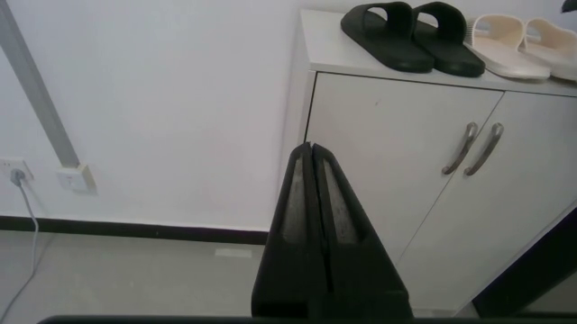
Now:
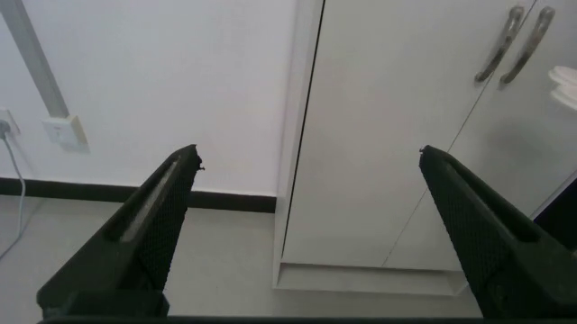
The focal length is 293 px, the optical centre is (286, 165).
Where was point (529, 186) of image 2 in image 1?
[494, 245]
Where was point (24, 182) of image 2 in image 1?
[36, 220]
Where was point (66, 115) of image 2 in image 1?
[77, 165]
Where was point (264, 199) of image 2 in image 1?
[261, 233]
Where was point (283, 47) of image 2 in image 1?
[277, 110]
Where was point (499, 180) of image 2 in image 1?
[468, 241]
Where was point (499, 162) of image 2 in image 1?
[466, 228]
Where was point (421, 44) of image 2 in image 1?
[394, 150]
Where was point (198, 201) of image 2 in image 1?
[199, 235]
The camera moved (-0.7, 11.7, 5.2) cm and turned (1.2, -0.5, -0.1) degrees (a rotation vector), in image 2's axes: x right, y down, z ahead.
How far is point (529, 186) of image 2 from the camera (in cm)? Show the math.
In image 1: (494, 245)
Lens distortion: too large to triangulate
Estimated depth ≈ 43.5 cm
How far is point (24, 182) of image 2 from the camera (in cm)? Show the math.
In image 1: (36, 220)
Lens distortion: small
Without the rotation = (36, 220) rotated by (-1.2, 0.5, 0.1) degrees = (39, 226)
Shift in y = 226 - 182 = 44 px
Pixels from centre = 226 - 165 = 61 px
Depth = (focal length · move down - pixels from centre · move ahead) / shift = (293 · 11.7 - 61 · 5.2) / 44 = (3428.1 - 317.2) / 44 = 3110.9 / 44 = 70.7 cm
